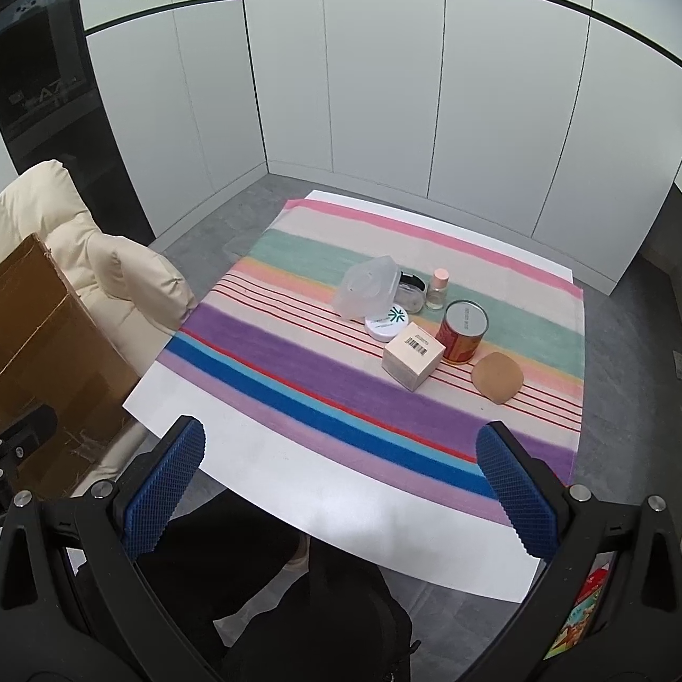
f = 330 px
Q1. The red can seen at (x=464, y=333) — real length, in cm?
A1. 8.1 cm

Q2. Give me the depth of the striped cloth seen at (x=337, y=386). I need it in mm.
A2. 376 mm

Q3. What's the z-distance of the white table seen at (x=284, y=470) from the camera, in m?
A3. 0.318 m

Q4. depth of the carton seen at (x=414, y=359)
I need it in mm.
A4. 343 mm

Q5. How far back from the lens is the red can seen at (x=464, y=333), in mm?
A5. 343 mm

